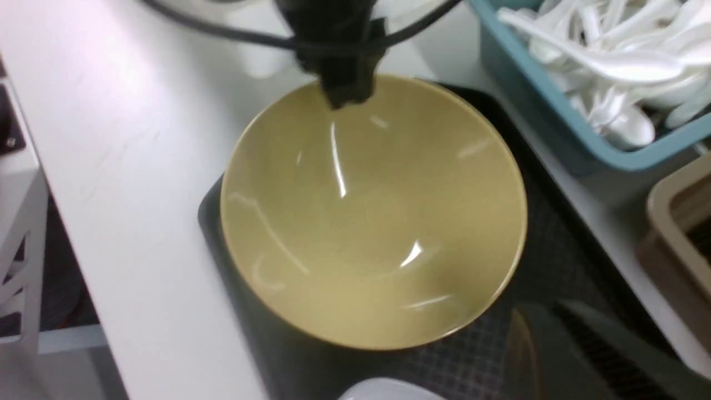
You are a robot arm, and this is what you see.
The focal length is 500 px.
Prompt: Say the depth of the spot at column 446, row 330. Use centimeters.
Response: It's about 33.0 centimeters away.

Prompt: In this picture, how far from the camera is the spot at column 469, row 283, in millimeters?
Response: 364 millimeters.

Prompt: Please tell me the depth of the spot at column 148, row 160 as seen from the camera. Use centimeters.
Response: It's 45.8 centimeters away.

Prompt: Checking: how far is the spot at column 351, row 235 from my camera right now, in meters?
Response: The camera is 0.421 meters from the spot at column 351, row 235.

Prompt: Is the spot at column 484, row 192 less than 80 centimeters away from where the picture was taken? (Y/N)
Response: Y

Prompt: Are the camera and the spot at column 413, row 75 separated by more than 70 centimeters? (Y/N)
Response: N

